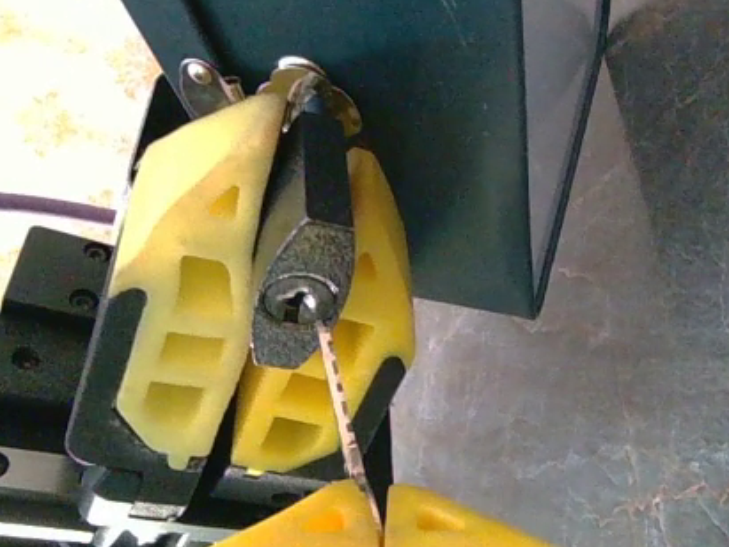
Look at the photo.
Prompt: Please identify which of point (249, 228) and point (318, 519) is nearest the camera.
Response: Point (318, 519)

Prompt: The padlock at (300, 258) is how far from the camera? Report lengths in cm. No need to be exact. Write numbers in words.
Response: Ten centimetres

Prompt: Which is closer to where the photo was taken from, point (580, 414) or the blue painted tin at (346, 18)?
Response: The blue painted tin at (346, 18)

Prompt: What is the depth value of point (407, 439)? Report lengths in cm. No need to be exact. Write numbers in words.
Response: Thirty-six centimetres

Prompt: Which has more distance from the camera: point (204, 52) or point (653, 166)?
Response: Point (653, 166)

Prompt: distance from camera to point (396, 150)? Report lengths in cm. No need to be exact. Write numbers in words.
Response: Thirteen centimetres

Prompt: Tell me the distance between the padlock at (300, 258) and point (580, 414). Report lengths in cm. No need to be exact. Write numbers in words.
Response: Fourteen centimetres

